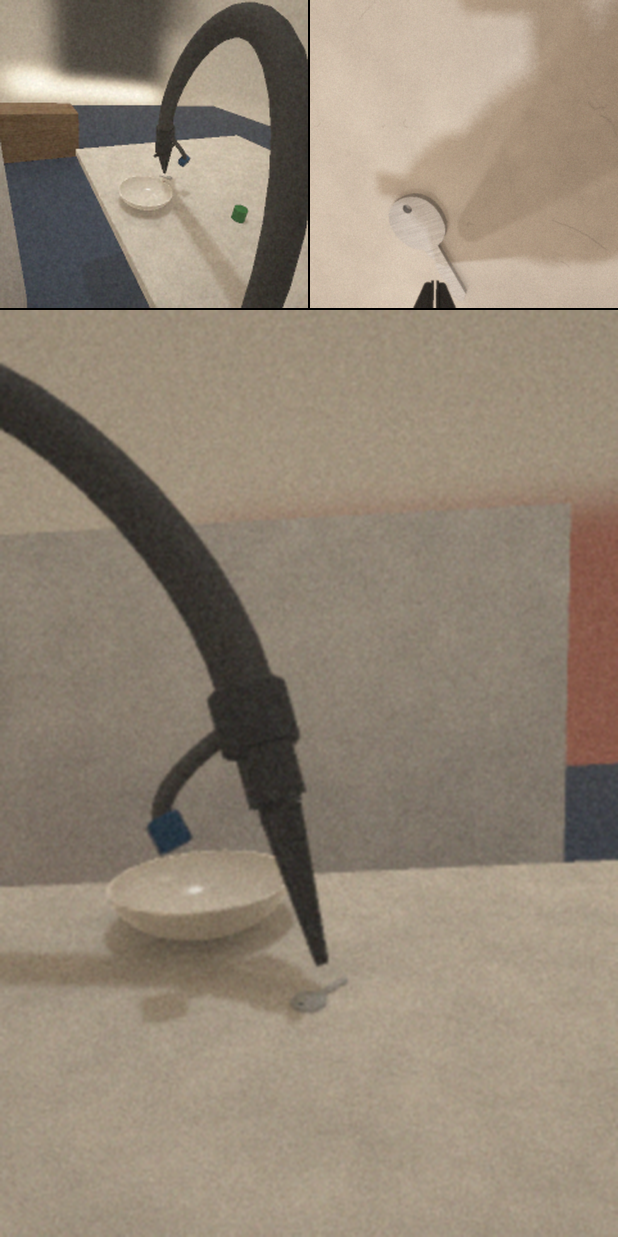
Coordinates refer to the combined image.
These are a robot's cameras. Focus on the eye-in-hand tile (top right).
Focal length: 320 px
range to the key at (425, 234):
128 millimeters
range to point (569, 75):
98 millimeters
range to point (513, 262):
125 millimeters
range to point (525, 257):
123 millimeters
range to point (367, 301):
156 millimeters
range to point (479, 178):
117 millimeters
